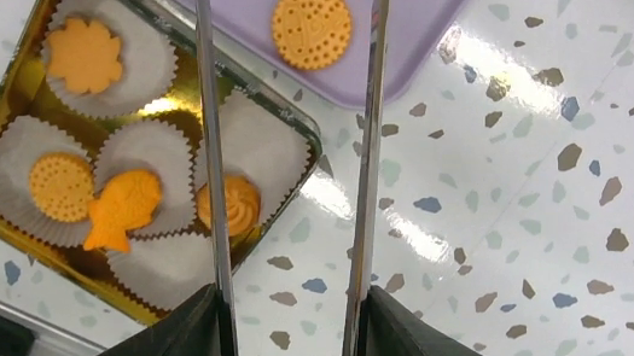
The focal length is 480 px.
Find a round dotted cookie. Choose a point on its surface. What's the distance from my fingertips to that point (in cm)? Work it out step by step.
Where the fingertips would meet: pixel (292, 296), depth ≈ 14.9 cm
Round dotted cookie: pixel (313, 17), depth ≈ 27.5 cm
Forward = object depth - fingertip depth = 27.5 - 14.9 = 12.6 cm
Right of the fingertips ≈ 1.1 cm
Down from the fingertips ≈ -14.7 cm
Straight-line distance = √(forward² + right² + down²) = √(12.6² + 1.1² + (-14.7)²) = 19.4 cm
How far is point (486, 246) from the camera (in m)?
0.345
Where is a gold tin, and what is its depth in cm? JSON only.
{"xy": [23, 93], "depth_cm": 28.0}
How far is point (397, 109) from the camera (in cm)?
30.8
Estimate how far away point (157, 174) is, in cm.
31.6
